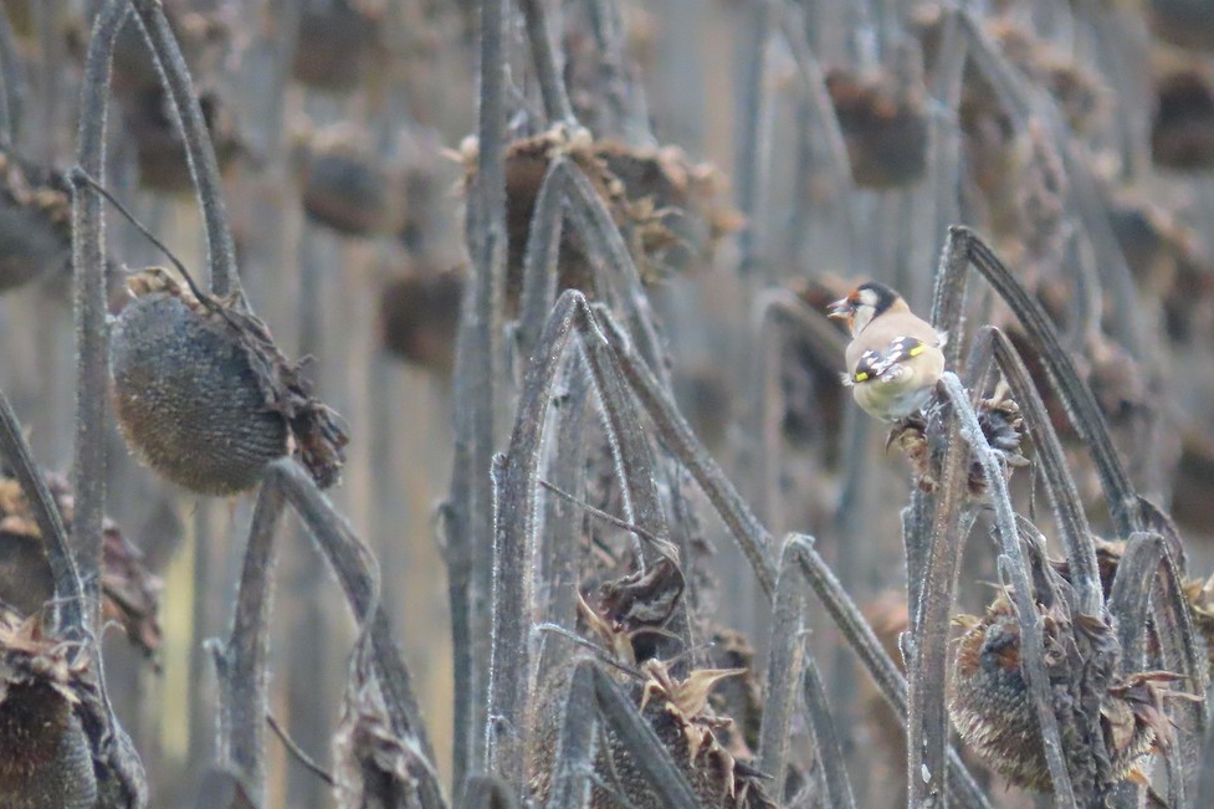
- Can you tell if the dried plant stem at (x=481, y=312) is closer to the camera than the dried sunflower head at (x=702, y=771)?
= No
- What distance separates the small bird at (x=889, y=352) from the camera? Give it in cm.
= 206.9
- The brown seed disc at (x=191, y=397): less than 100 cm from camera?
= No
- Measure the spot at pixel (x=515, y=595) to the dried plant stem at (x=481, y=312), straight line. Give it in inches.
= 17.5
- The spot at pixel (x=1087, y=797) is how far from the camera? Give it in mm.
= 2073
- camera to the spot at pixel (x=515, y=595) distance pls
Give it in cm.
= 206.4
